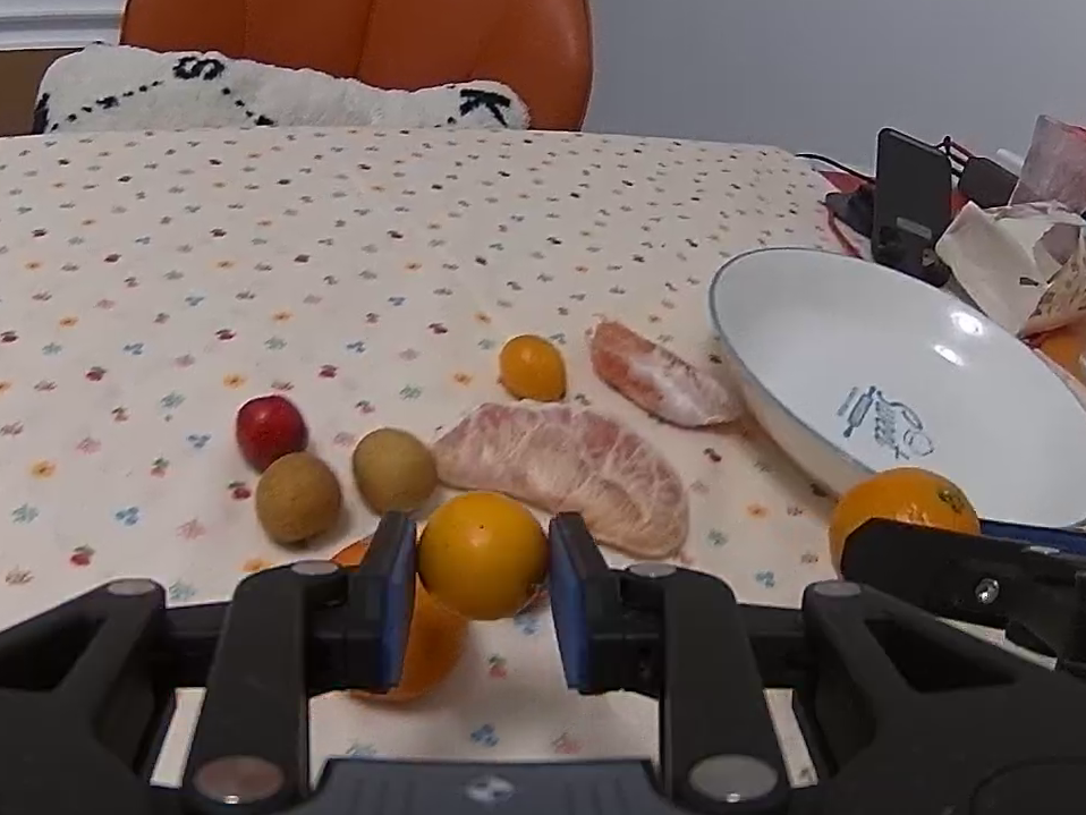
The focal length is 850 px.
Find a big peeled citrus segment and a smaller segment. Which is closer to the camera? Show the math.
Big peeled citrus segment: pixel (569, 465), depth ≈ 27.8 cm
Smaller segment: pixel (660, 374), depth ≈ 33.1 cm
Comparison: 27.8 < 33.1
Closer to the camera: big peeled citrus segment
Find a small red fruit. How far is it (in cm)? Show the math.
Location: (269, 427)
Opposite edges: (237, 445), (301, 412)
Apparent size = sqrt((301 - 237)^2 + (445 - 412)^2) = 72 px
Physical size ≈ 2.3 cm
Distance from the camera = focal length * physical size / apparent size = 850 * 2.3 / 72 = 27.2 cm
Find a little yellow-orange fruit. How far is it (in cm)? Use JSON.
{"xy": [534, 365], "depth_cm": 32.1}
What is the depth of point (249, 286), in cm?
35.9
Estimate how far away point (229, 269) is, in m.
0.368
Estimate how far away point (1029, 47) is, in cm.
89.1
